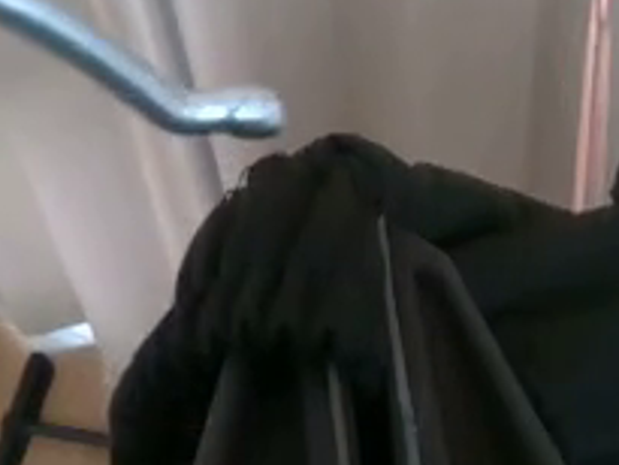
**Question:** distance from camera to the spot at column 221, row 70? Tell me briefly.
**Answer:** Approximately 90.9 cm.

**Question:** distance from camera to the spot at column 436, row 134? Tell me briefly.
**Answer:** Approximately 92.5 cm.

**Question:** distance from camera to the spot at column 170, row 155? Tell me briefly.
**Answer:** Approximately 102.8 cm.

**Question:** distance from camera to the spot at column 98, row 351? Tell me briefly.
**Answer:** Approximately 148.3 cm.

**Question:** distance from camera to the spot at column 200, row 176? Tell me briefly.
**Answer:** Approximately 103.8 cm.

